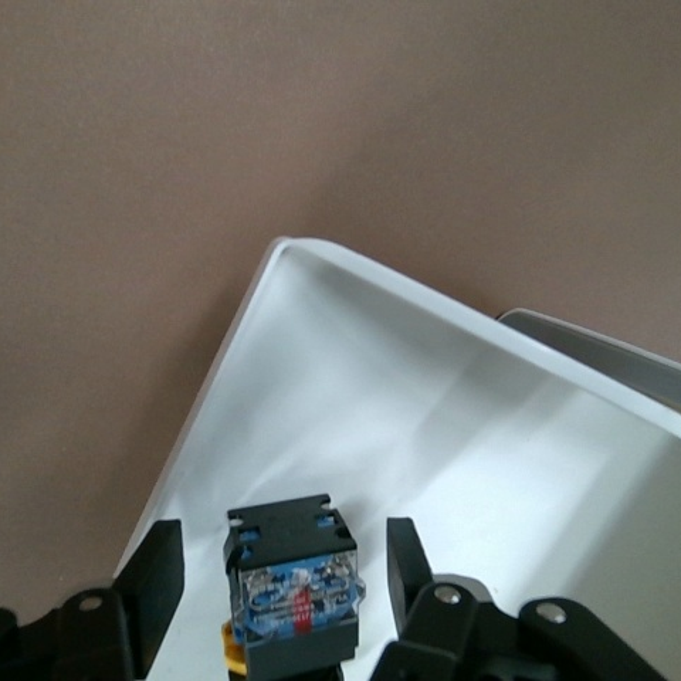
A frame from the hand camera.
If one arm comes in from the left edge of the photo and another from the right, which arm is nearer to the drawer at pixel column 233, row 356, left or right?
left
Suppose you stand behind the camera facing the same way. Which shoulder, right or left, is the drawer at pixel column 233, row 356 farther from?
right
